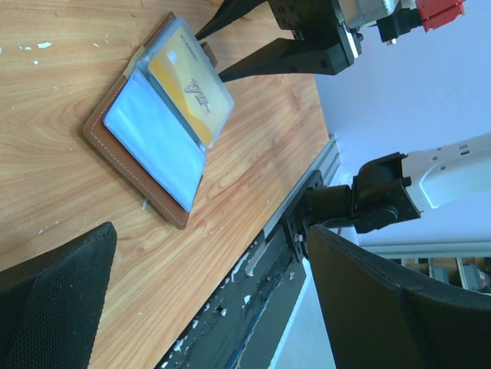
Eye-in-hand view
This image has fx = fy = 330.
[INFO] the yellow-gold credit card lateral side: left
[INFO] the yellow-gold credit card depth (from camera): 26.7 centimeters
